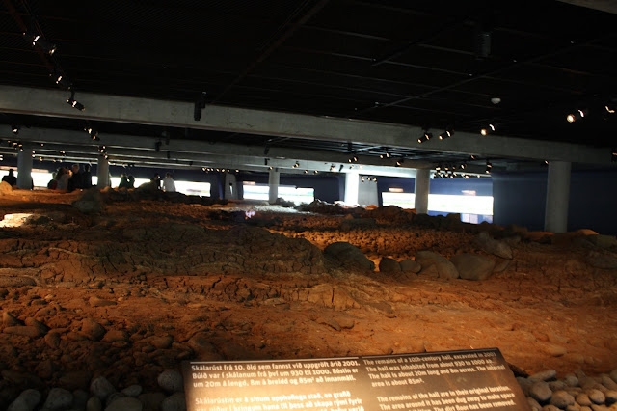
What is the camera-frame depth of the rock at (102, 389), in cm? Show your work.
Edge pixels: (93, 379), (109, 397)
True size across the line of sight ≈ 19.6 cm
Size in pixels = sqrt((109 - 93)^2 + (397 - 379)^2) = 24 px
Focal length ≈ 460 px
Depth = focal length * true size / size in pixels = 460 * 19.6 / 24 = 375.7 cm
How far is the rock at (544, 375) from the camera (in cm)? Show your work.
Edge pixels: (529, 379), (556, 372)
True size across the line of sight ≈ 31.9 cm
Size in pixels = sqrt((556 - 529)^2 + (379 - 372)^2) = 28 px
Depth = focal length * true size / size in pixels = 460 * 31.9 / 28 = 524.1 cm
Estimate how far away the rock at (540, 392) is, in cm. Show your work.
Edge pixels: (529, 392), (552, 392)
True size across the line of sight ≈ 23.8 cm
Size in pixels = 552 - 529 = 23 px
Depth = focal length * true size / size in pixels = 460 * 23.8 / 23 = 476.0 cm
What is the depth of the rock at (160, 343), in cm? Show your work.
Edge pixels: (150, 342), (172, 341)
True size across the line of sight ≈ 24.2 cm
Size in pixels = sqrt((172 - 150)^2 + (342 - 341)^2) = 22 px
Depth = focal length * true size / size in pixels = 460 * 24.2 / 22 = 506.0 cm
